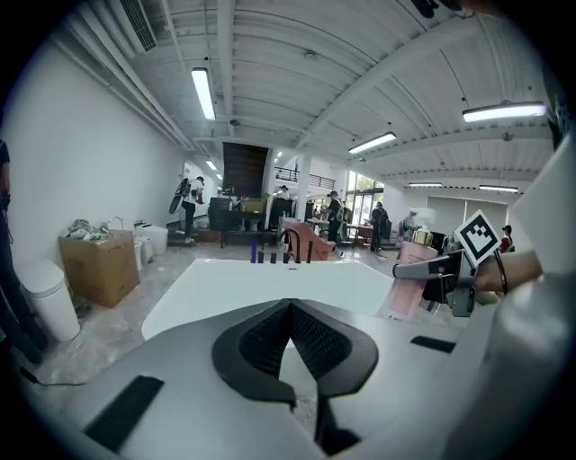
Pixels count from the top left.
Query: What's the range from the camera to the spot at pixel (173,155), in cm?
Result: 282.3 cm
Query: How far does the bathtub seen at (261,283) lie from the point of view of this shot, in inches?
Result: 37.5 in
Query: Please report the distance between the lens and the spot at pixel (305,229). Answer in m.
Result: 1.754 m
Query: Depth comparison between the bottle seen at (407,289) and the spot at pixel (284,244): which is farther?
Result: the spot at pixel (284,244)
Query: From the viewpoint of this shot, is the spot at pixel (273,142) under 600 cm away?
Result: yes
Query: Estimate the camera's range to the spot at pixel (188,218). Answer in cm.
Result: 270.8 cm
